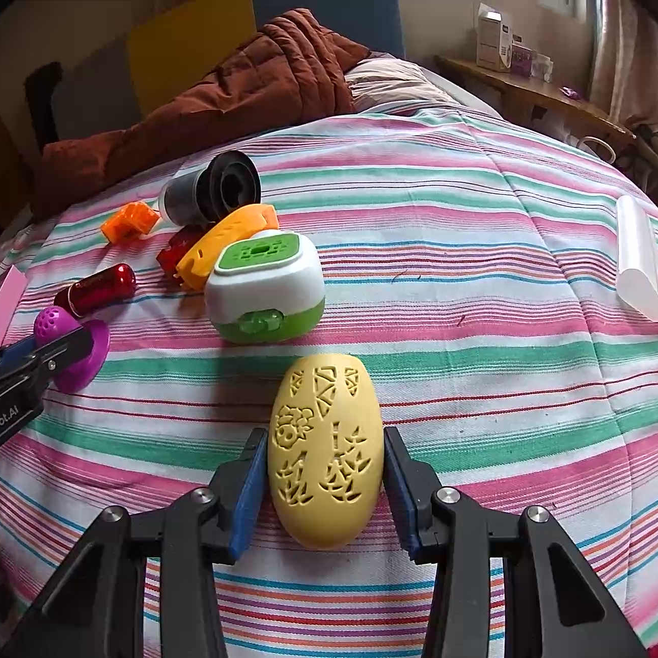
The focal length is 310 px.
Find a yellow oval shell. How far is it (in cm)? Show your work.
Location: (326, 446)
Opposite edges: (268, 451), (383, 451)
Size in pixels = 383 - 268 = 115 px
True size ≈ 4.0 cm
Depth = focal length × true size / size in pixels = 310 × 4.0 / 115 = 10.8 cm
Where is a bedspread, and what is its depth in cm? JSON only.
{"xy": [461, 232], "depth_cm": 18.1}
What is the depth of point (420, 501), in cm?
7.5
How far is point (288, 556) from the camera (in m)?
0.101
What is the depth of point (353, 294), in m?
0.163
